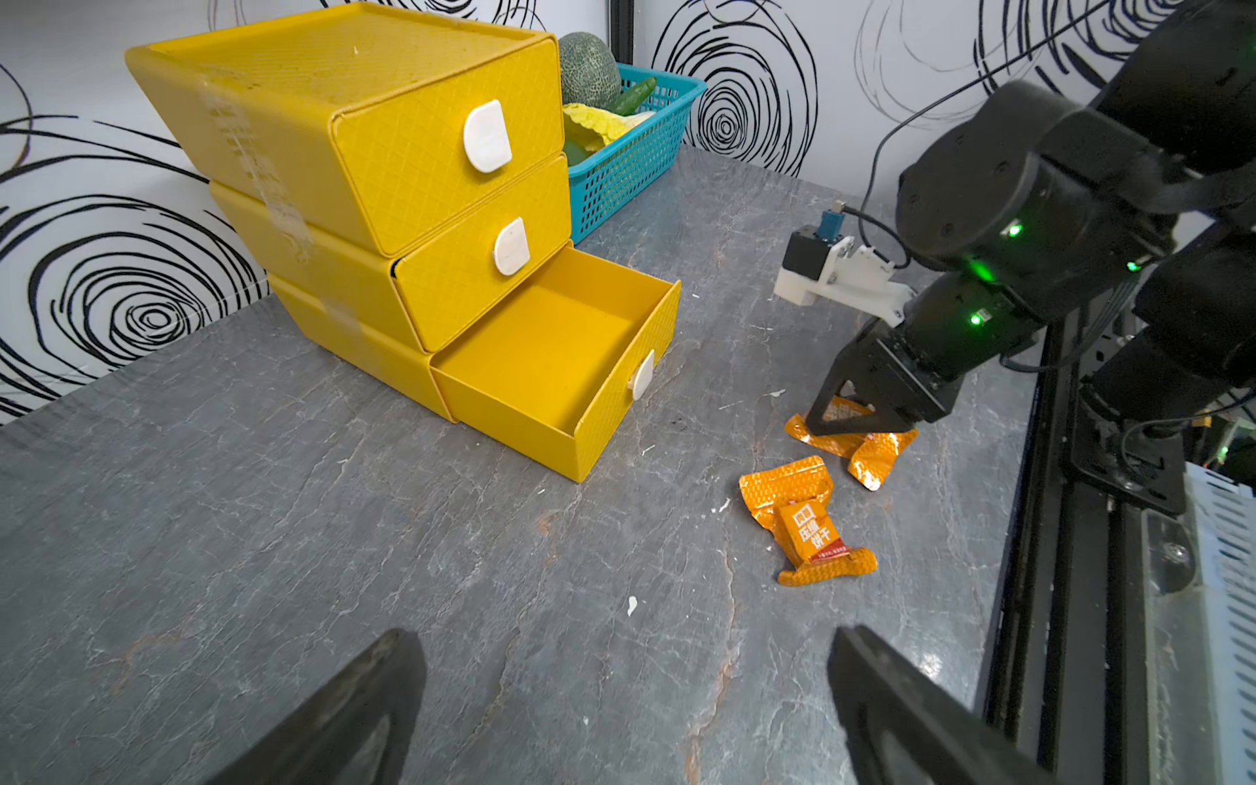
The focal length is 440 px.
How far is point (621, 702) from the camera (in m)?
0.255
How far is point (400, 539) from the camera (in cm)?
31.6
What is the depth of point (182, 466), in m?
0.352
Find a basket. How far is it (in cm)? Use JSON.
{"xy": [612, 175], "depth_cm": 53.7}
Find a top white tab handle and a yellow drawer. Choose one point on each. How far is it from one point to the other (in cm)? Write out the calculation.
Top white tab handle: at (486, 140), depth ≈ 28.2 cm
Yellow drawer: at (320, 107), depth ≈ 21.8 cm
Offset in the image plane ≈ 6.6 cm
Depth offset = 28.2 - 21.8 = 6.4 cm
Distance = sqrt(offset in the image plane^2 + depth offset^2) = sqrt(6.6^2 + 6.4^2) = 9.2 cm
